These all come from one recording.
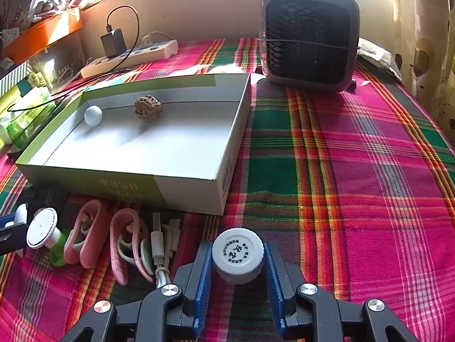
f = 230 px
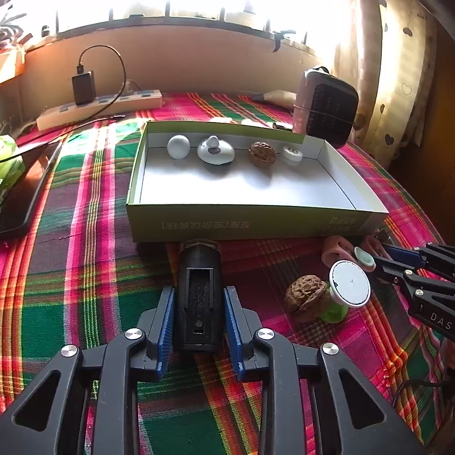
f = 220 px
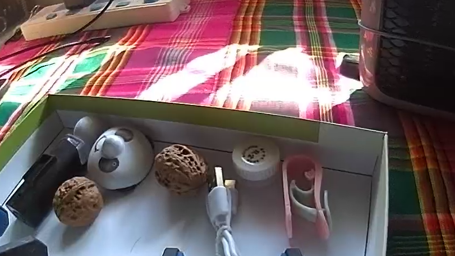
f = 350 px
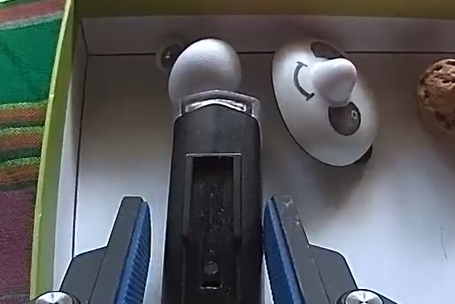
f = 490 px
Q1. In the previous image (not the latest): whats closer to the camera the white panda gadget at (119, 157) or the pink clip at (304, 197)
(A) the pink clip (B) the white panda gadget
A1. A

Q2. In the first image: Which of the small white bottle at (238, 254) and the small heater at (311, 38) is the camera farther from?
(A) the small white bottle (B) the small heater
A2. B

